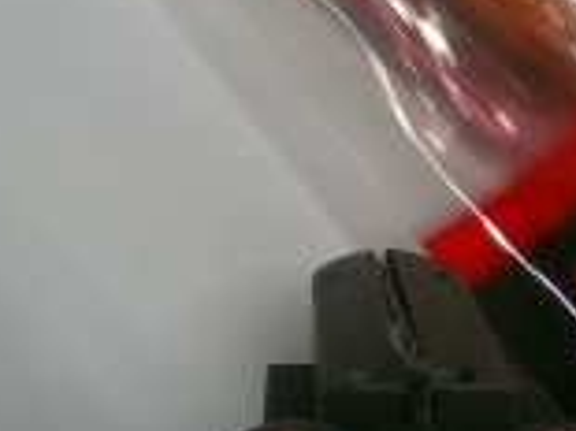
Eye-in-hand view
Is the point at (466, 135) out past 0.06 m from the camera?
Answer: yep
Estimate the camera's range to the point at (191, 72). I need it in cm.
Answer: 13.8 cm
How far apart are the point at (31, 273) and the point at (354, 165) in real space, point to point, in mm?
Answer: 54 mm
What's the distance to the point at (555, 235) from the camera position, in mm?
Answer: 125 mm
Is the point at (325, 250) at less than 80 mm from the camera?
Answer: nope
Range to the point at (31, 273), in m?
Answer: 0.127 m
